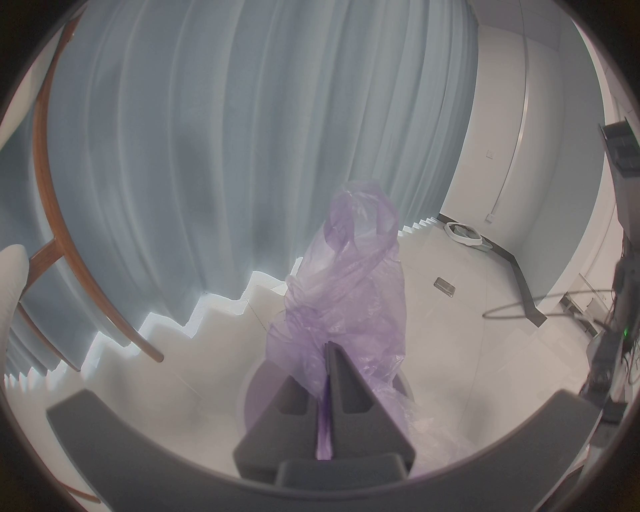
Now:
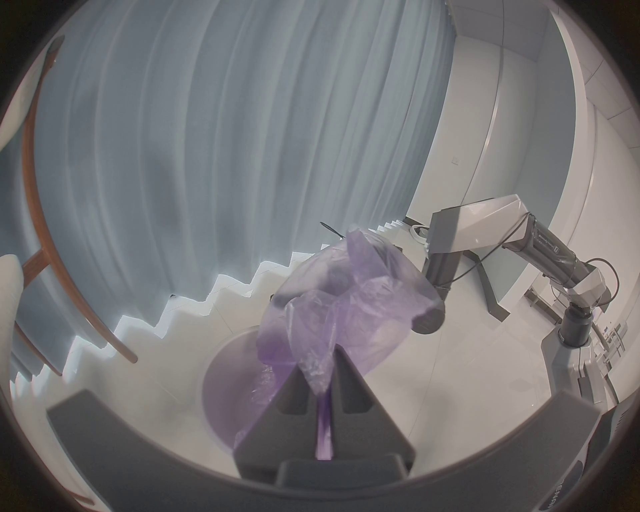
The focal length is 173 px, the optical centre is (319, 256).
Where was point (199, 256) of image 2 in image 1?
[235, 250]
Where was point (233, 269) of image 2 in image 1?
[269, 265]
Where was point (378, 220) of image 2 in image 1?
[414, 216]
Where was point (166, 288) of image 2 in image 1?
[198, 285]
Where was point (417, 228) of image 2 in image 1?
[452, 225]
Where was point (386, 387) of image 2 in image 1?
[430, 395]
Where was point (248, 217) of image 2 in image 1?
[289, 209]
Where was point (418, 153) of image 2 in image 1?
[453, 146]
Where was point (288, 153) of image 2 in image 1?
[329, 142]
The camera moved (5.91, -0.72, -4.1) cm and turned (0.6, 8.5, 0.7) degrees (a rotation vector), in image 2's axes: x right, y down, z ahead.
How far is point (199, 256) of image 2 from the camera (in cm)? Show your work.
Same point in image 1: (235, 250)
Lens distortion: too large to triangulate
Depth by eye ≈ 44.1 cm
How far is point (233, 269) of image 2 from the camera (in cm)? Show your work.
Same point in image 1: (269, 265)
Lens distortion: small
Without the rotation = (269, 265) rotated by (-0.6, -8.5, -0.7) degrees = (240, 268)
Shift in x = 240 - 233 = 7 px, too small to triangulate
Depth by eye ≈ 60.6 cm
